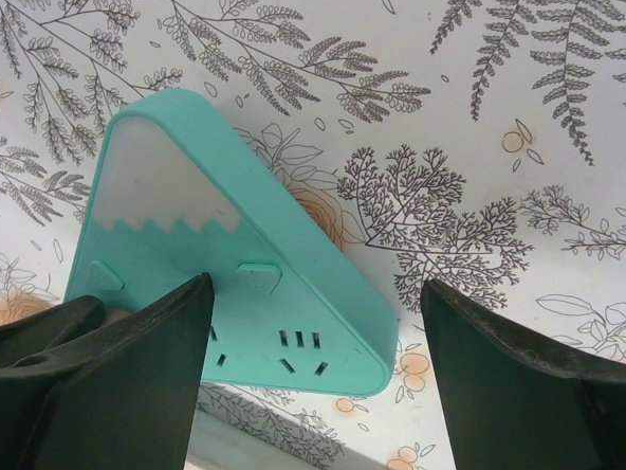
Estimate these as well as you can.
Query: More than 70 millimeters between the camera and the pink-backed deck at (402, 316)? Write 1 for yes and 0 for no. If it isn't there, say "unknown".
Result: unknown
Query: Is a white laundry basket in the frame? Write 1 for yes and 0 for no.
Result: 0
Query: Is the gap between the camera and the floral desk at (492, 107) smaller than 300 millimeters? Write 1 for yes and 0 for no. If it isn't there, say "unknown".
Result: 1
Query: how far away is the point at (45, 230) from the point at (494, 166)
Roughly is fine.
Result: 216 millimeters
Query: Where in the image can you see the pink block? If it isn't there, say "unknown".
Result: unknown
Query: Is the point at (473, 412) set back farther from the camera than the point at (526, 278)? Write 1 for yes and 0 for no.
Result: 0
